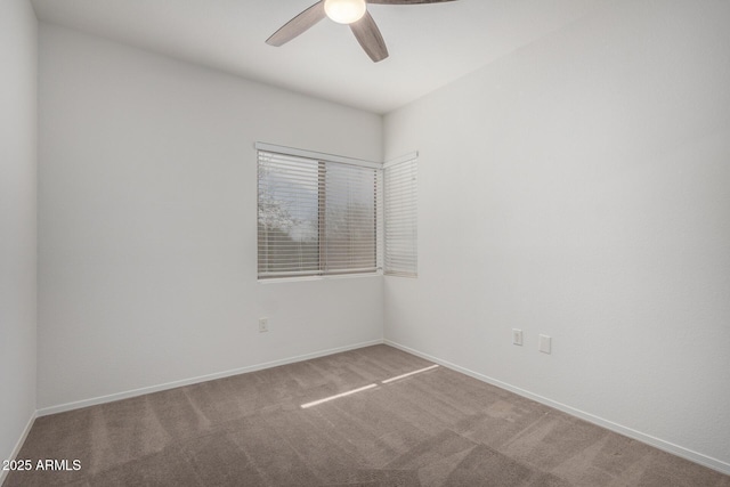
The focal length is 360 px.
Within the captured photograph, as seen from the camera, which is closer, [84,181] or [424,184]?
[84,181]

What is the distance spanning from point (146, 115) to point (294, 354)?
2400 millimetres

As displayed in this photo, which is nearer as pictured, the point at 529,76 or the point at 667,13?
the point at 667,13

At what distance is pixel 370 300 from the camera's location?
4035 mm

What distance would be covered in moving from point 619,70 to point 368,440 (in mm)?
2701

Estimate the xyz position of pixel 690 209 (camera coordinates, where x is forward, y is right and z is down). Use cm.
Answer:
(193, 175, -18)

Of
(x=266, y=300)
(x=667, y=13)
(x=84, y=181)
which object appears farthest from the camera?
(x=266, y=300)

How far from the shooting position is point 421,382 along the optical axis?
9.79ft

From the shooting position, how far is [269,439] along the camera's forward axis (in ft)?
6.97

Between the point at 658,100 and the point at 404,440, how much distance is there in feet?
8.00

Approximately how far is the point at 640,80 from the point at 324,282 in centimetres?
292

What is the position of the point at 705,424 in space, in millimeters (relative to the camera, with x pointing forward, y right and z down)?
(1899, 1796, 957)

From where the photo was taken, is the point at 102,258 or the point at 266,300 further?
the point at 266,300

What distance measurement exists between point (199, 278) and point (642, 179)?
319 cm

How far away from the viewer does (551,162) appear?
2.57 meters

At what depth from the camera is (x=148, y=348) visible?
109 inches

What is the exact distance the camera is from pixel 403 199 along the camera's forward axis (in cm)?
393

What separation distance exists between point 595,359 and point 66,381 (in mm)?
3562

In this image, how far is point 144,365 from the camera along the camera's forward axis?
2748mm

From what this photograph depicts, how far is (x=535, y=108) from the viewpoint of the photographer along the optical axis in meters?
2.66

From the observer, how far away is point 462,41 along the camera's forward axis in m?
2.63

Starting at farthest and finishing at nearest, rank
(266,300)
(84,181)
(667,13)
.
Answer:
1. (266,300)
2. (84,181)
3. (667,13)

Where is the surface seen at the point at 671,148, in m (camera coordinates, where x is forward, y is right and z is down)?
(2.00, 1.70, -0.53)
